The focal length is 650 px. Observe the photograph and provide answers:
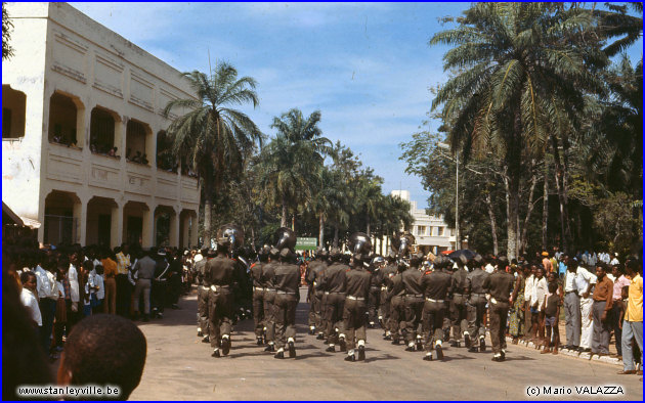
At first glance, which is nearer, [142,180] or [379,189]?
[142,180]

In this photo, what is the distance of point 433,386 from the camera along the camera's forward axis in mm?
9383

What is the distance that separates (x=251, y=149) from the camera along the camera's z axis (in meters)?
28.3

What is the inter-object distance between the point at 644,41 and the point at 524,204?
2887 cm

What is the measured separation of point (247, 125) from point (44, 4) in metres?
9.20

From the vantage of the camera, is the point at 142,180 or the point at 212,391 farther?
the point at 142,180

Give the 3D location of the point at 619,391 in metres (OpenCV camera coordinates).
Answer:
(4.39, 2.80, 9.55)

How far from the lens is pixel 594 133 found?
30625mm

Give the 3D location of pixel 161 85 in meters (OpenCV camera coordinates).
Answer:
(-7.57, -5.46, 30.41)

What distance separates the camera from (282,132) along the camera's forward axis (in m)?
44.8

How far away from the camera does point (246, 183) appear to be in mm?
56562

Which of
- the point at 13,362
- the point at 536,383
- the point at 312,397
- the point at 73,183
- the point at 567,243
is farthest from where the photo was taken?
the point at 567,243

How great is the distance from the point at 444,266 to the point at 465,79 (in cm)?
1216

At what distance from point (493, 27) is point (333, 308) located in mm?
14171

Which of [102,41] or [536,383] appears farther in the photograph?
[102,41]

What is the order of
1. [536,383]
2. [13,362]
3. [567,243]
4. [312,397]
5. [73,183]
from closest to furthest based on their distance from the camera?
[13,362] → [312,397] → [536,383] → [73,183] → [567,243]

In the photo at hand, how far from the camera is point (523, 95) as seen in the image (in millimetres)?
22406

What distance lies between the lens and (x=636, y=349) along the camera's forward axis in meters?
11.1

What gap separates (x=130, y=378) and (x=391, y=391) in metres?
7.20

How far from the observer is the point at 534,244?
4381 cm

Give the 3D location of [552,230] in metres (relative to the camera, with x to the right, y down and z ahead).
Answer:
(15.21, 1.93, 42.84)

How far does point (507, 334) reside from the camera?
56.3 ft

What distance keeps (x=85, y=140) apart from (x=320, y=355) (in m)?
15.9
